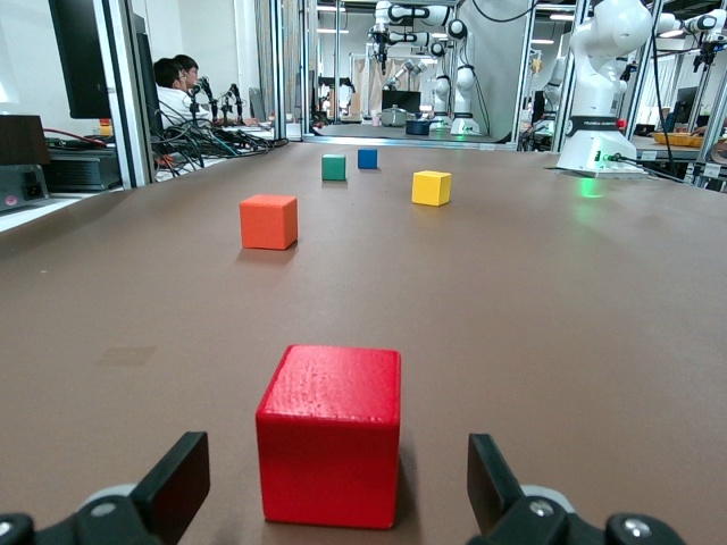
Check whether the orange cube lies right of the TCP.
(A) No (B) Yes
(A)

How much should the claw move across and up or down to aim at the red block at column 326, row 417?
Left: 0.3 centimeters and up: 1.8 centimeters.

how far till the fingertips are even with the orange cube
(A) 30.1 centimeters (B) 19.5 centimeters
(A)

